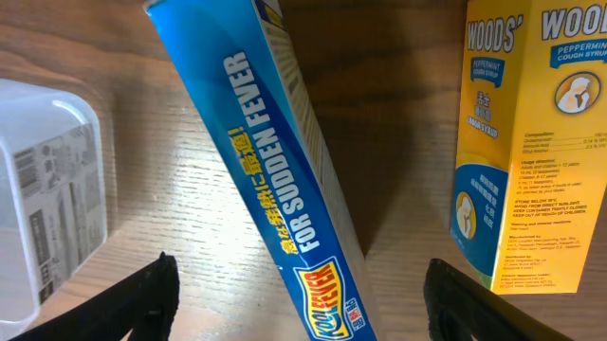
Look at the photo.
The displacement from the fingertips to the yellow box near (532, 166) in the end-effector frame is 9.6 centimetres to the right, 2.0 centimetres up and 4.4 centimetres forward.
